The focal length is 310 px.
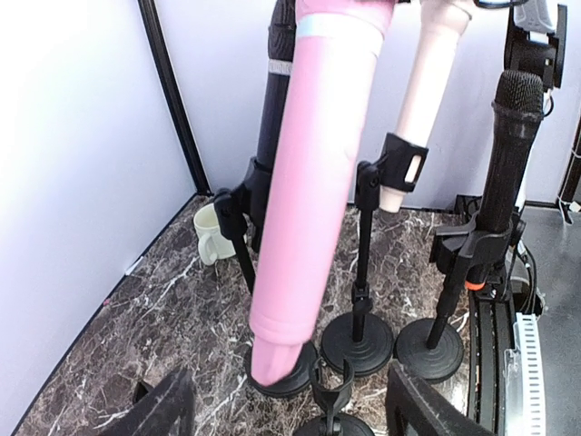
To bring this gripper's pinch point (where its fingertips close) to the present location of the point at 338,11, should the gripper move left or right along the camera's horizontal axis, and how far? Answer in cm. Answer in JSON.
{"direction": "right", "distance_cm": 1.8}

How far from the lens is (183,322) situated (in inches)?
20.96

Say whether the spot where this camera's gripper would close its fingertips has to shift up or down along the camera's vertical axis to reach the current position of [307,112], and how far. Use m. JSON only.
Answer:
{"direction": "up", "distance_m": 0.094}

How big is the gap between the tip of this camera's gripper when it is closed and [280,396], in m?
0.36

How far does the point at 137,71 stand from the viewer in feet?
2.14

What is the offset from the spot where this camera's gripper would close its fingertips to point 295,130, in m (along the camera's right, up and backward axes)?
(0.002, 0.088, -0.023)

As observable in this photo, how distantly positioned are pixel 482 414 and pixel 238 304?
0.44 m

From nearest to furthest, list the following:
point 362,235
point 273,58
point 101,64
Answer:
1. point 273,58
2. point 362,235
3. point 101,64

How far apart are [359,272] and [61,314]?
589 millimetres

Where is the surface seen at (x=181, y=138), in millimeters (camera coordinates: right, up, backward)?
(-289, 229, -835)

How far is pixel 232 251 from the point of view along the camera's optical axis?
641 millimetres

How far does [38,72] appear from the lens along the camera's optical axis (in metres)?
0.41

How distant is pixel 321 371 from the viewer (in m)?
0.42

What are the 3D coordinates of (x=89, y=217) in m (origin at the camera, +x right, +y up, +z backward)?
(-0.416, 0.004, -0.582)

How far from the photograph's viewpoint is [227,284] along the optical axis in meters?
0.59

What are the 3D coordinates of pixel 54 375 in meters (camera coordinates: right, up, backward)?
(-0.454, -0.311, -0.450)

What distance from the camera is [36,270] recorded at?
46.2 centimetres

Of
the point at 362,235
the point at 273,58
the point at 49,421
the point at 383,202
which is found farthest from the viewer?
the point at 49,421

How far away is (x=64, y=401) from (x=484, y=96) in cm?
102.0

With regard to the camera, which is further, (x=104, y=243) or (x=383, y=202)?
(x=104, y=243)

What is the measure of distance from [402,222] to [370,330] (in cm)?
28.9

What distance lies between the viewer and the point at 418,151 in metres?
0.25

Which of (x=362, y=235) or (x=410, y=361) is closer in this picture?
(x=362, y=235)

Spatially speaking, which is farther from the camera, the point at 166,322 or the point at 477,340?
the point at 166,322

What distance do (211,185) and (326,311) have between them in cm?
59.1

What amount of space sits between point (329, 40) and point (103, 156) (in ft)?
2.14

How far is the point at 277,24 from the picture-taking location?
190mm
